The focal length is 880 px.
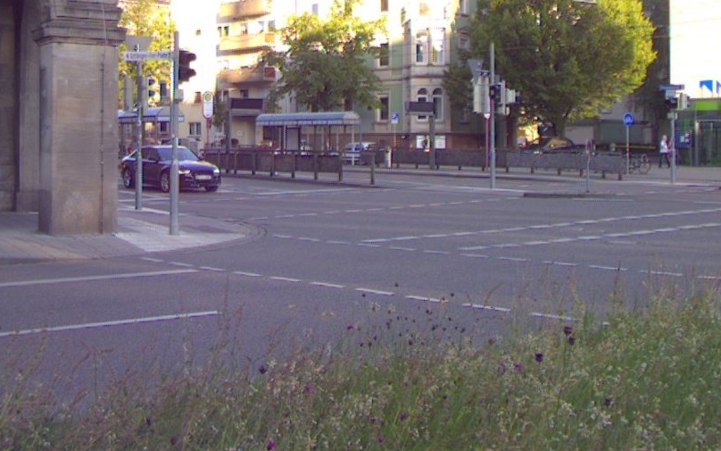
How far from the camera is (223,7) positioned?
73055 millimetres

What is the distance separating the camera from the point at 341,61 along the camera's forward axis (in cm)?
6120

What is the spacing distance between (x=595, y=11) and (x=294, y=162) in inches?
1242

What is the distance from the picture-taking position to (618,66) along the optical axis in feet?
197

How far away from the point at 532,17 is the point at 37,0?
47.4 metres

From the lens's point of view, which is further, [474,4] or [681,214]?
[474,4]

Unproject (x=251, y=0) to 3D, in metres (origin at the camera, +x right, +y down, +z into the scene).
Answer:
(-8.99, -17.80, 71.07)

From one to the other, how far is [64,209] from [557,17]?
46.6 metres

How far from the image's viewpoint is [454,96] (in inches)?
2377

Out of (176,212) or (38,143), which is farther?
(176,212)

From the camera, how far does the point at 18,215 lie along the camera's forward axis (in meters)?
15.4

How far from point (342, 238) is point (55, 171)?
4.92 meters

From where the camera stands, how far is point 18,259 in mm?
11634

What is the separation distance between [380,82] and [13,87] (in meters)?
50.5

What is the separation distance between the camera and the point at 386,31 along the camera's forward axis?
6518 centimetres

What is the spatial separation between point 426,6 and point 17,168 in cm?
5142

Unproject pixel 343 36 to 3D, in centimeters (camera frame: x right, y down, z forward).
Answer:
(-127, -1317, 6361)

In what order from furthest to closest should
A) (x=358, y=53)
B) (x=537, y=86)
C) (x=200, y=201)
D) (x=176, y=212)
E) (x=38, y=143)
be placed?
(x=358, y=53) > (x=537, y=86) > (x=200, y=201) > (x=176, y=212) > (x=38, y=143)

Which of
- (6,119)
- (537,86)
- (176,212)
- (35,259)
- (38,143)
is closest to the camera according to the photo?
(35,259)

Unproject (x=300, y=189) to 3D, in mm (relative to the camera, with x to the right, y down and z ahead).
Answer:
(-1832, -1024, 26480)

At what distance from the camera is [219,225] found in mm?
16340

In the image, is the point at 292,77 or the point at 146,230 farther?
the point at 292,77

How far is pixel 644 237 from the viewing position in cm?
1554
